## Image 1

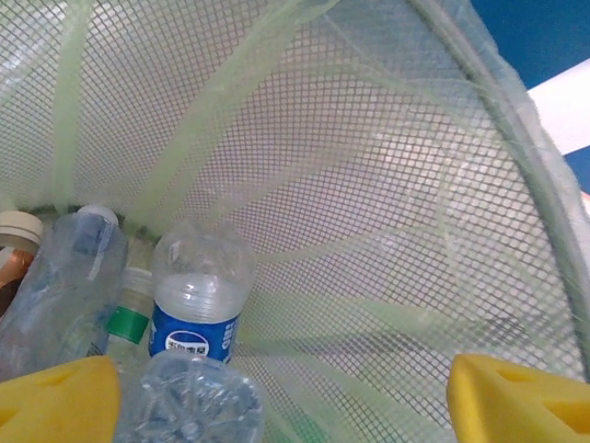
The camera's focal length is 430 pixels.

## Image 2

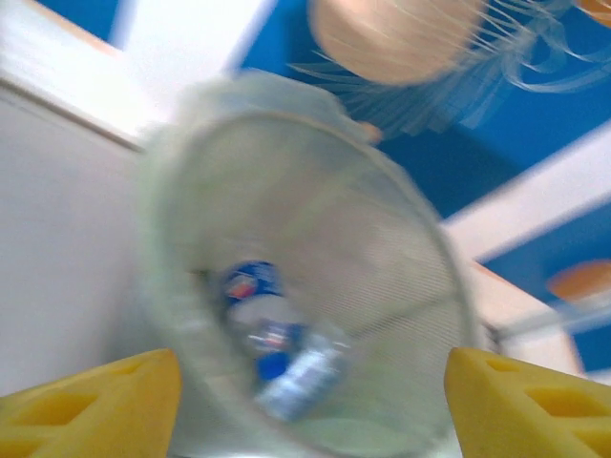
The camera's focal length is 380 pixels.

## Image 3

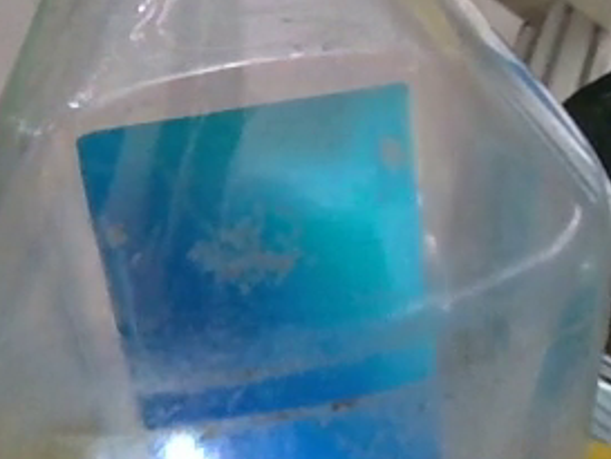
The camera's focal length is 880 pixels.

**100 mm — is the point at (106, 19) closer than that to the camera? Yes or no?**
yes

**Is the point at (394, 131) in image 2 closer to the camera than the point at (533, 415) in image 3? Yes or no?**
no

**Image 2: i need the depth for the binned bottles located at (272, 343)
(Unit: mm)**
366 mm

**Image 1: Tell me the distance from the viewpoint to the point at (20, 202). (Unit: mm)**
260 mm

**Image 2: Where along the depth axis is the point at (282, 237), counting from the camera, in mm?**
424 mm

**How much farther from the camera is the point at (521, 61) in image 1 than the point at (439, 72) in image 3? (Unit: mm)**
303 mm

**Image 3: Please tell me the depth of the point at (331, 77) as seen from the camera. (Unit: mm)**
60 mm

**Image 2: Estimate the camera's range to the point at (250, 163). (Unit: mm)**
333 mm

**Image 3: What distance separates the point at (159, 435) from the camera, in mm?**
57 mm

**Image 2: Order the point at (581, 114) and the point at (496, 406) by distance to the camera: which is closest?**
the point at (496, 406)

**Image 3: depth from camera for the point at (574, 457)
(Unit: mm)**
67 mm

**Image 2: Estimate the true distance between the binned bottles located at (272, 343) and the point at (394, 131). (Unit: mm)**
314 mm

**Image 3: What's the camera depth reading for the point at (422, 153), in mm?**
60 mm

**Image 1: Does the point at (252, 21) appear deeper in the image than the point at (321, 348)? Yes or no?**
no

